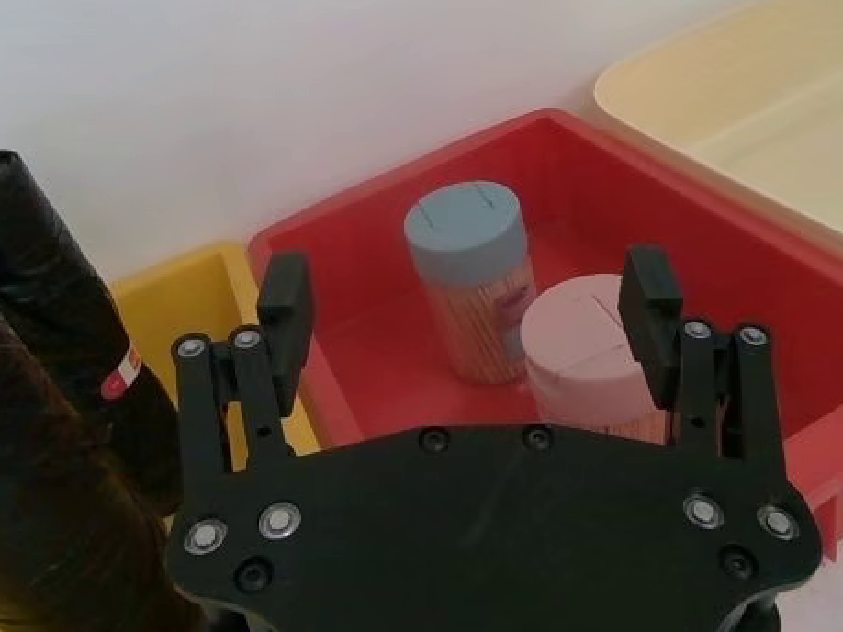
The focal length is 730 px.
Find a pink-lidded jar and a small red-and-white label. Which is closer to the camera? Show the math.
Pink-lidded jar: pixel (588, 383), depth ≈ 21.6 cm
Small red-and-white label: pixel (120, 381), depth ≈ 26.8 cm
Compare the depths: 21.6 < 26.8
Answer: pink-lidded jar
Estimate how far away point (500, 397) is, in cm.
33.1
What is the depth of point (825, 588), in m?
0.234
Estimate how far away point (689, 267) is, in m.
0.319
